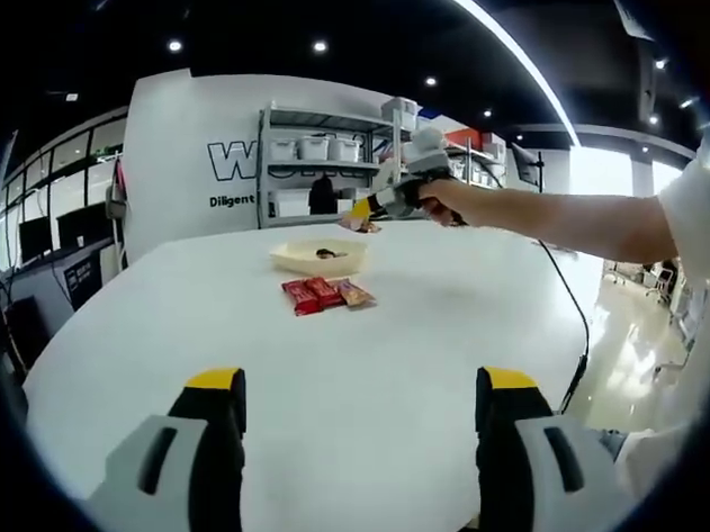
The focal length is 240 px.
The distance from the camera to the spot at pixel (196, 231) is 213 cm.
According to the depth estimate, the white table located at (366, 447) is 13 cm from the camera.
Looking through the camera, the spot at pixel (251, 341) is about 25 cm away.
